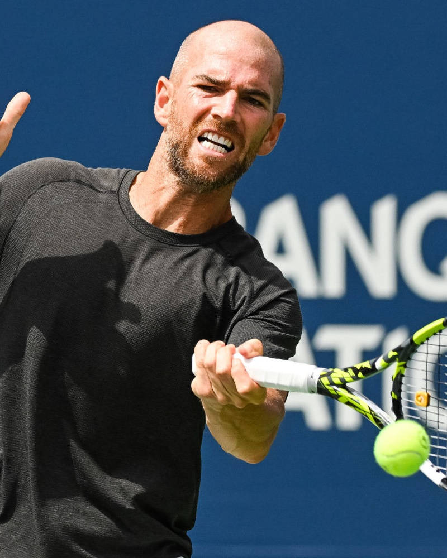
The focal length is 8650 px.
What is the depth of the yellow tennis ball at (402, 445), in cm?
1072.1
